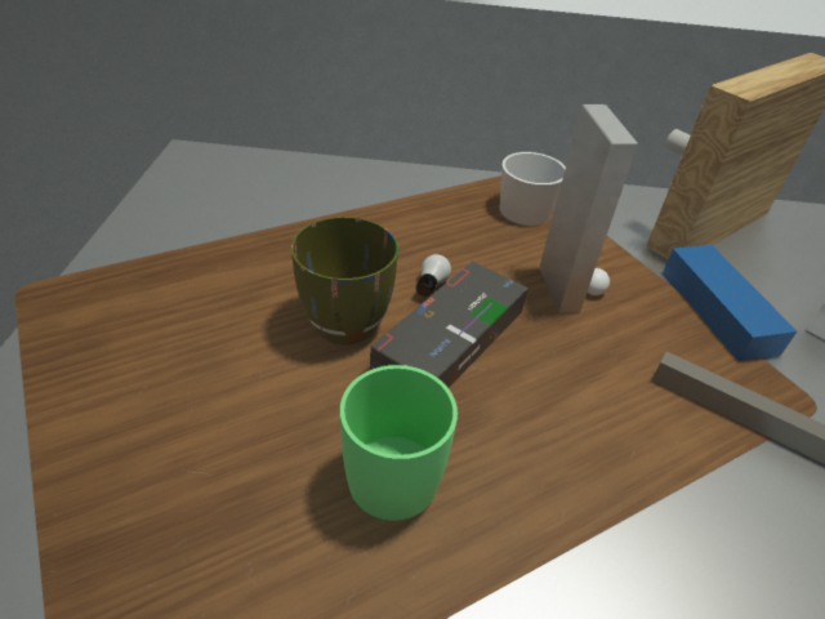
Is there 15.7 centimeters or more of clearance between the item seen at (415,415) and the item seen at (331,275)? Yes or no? no
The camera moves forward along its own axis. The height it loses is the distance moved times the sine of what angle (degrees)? 42
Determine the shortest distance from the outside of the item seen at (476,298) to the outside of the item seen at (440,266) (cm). 1.1
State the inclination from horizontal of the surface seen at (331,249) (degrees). 85
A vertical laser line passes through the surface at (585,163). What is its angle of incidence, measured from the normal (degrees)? 90
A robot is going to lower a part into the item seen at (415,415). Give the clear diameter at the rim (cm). 5.7
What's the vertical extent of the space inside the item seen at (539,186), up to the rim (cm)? 4.4
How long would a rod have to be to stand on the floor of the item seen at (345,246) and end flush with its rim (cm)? 7.0
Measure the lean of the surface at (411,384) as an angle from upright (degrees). 1
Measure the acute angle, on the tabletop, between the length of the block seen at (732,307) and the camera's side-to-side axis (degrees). 77
